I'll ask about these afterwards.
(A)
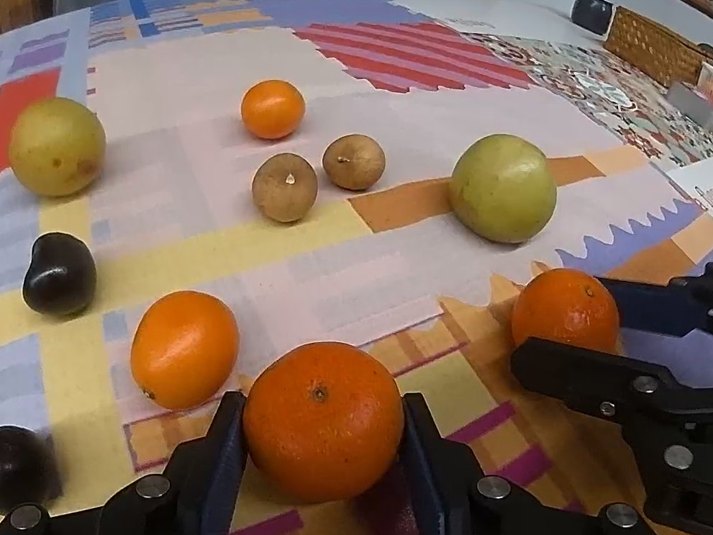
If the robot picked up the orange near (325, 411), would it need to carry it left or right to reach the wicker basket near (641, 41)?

right

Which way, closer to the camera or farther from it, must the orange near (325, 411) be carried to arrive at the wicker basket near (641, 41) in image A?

farther

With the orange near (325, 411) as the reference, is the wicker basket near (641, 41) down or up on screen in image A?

up

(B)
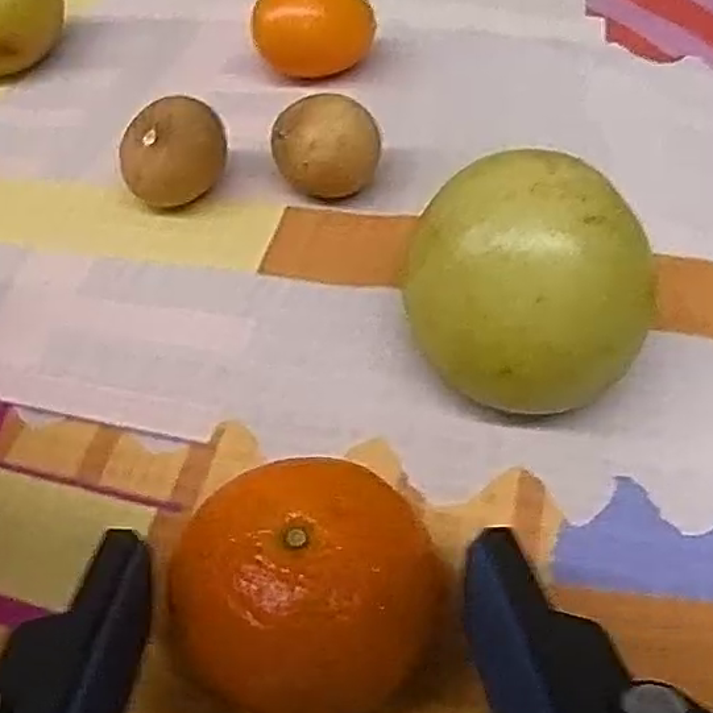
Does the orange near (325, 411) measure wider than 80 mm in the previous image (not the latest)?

No

